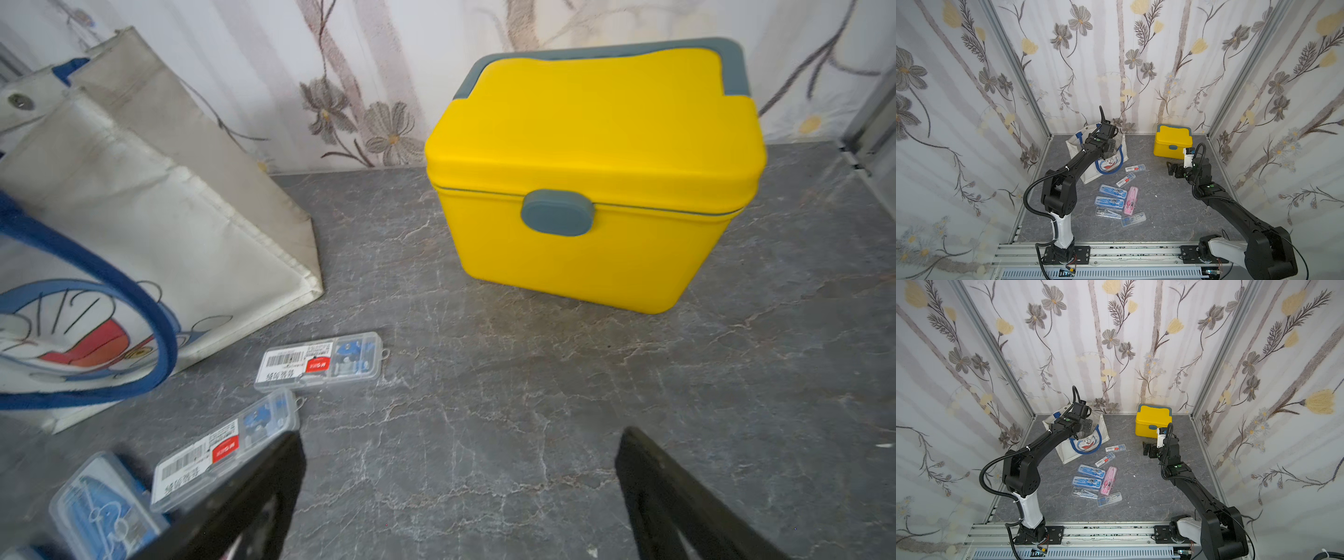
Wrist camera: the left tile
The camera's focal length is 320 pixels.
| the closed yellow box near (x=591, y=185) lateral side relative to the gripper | Right. |
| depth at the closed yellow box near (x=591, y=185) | 19.3 cm. |
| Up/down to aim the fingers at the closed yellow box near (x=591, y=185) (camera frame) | Up. |
